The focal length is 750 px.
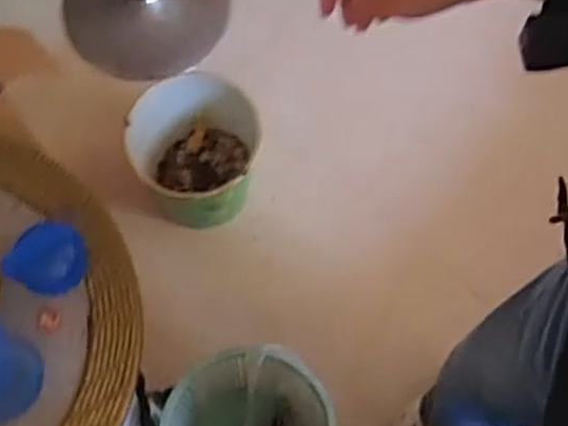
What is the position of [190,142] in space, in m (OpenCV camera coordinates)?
(-0.190, -0.141, 1.519)

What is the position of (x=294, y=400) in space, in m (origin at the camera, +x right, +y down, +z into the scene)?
(0.017, 0.315, 1.255)

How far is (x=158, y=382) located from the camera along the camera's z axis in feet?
5.007

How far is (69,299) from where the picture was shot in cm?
92.3

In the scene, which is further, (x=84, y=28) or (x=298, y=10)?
(x=298, y=10)

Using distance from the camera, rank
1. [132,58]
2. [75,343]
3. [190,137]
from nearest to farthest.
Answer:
[75,343] → [190,137] → [132,58]

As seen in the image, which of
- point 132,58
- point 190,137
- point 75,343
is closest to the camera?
point 75,343

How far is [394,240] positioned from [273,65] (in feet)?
1.469

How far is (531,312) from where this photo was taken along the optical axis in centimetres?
68.2

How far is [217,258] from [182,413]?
1.433 ft

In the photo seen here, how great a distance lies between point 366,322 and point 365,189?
0.924 ft

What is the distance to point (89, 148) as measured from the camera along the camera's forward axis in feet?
5.708

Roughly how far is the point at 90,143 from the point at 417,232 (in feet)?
2.532

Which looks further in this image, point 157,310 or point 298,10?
point 298,10

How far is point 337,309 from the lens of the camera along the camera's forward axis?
5.186ft

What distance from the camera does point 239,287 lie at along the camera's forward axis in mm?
1563

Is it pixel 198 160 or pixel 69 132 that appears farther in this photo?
pixel 69 132

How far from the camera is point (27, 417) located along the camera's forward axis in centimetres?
86.1

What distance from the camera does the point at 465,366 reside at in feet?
3.011

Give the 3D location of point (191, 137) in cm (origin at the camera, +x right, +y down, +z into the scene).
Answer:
(-18.7, -15.0, 151.0)

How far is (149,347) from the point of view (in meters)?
1.529

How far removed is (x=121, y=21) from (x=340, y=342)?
84.3cm

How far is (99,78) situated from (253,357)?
81.0 centimetres
